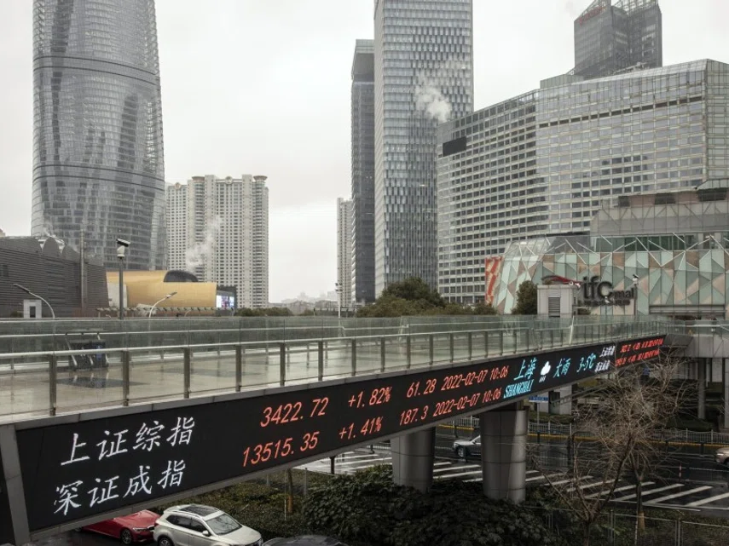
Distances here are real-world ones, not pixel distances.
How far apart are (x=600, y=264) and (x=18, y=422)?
70952mm

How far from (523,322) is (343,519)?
13.4 metres

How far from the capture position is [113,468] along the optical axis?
27.9ft

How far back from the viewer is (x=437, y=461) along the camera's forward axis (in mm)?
32320

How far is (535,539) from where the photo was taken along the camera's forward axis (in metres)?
18.3

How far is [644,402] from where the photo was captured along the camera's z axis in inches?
918

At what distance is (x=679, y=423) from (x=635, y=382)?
292 inches

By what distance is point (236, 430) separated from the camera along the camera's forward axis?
34.2ft

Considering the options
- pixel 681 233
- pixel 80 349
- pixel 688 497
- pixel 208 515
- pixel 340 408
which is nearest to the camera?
pixel 80 349

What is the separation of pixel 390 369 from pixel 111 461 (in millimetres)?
7112

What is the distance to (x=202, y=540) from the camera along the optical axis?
1821 centimetres

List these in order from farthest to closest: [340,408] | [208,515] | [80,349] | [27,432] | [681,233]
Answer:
[681,233] > [208,515] > [340,408] > [80,349] > [27,432]

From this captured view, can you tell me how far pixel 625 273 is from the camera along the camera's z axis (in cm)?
7044

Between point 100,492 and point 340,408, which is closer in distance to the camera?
point 100,492

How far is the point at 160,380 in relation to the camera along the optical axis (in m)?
9.56

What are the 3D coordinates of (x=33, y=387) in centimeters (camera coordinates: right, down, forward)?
(-401, 139, 814)

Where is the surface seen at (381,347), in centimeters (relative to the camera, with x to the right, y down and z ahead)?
(37, 158, 1420)

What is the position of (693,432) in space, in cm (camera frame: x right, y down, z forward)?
(1778, 862, 3569)

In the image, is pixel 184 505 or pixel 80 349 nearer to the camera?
pixel 80 349

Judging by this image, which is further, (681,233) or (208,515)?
(681,233)

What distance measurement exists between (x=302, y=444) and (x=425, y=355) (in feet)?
16.4

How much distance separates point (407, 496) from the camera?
21432 mm

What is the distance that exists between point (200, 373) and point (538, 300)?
45.1 m
